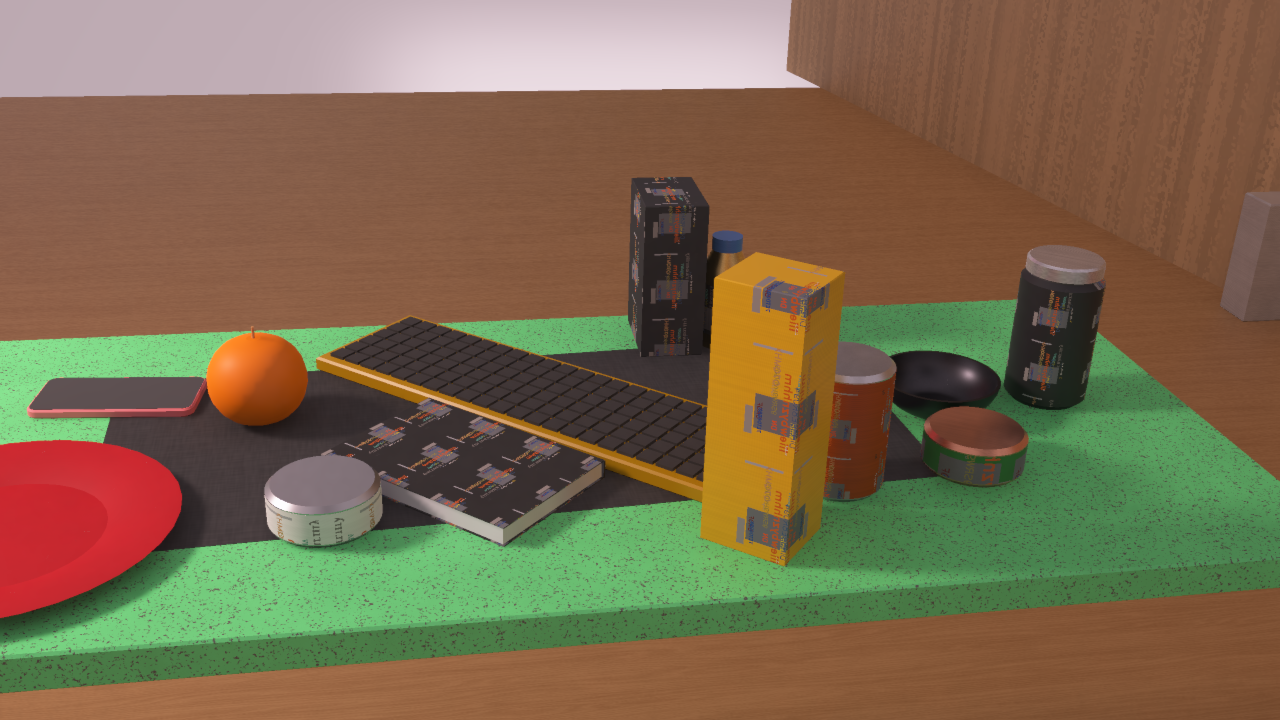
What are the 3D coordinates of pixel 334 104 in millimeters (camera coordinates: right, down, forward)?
(-1206, -1009, 5203)

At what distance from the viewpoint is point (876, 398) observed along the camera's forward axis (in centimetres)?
100.8

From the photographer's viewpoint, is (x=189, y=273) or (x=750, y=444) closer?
(x=750, y=444)

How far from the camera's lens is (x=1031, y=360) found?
1.191 metres

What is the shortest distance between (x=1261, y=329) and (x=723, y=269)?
8.402 feet

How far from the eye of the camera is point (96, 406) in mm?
1142

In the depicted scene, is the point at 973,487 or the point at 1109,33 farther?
the point at 1109,33

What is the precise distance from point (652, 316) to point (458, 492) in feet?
1.095

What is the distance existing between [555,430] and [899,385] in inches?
13.11

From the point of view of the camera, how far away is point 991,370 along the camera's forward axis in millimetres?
1201

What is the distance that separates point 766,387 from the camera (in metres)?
0.913

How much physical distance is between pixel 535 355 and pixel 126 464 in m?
0.377

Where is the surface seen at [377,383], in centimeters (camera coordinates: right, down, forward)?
(-23.9, 2.1, 119.9)

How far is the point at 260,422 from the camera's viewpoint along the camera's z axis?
3.654ft

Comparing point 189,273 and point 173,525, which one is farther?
point 189,273

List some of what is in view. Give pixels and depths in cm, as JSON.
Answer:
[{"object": "box", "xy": [769, 404], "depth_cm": 91.7}]

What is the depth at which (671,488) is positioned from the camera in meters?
1.048

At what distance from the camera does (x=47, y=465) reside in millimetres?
1044
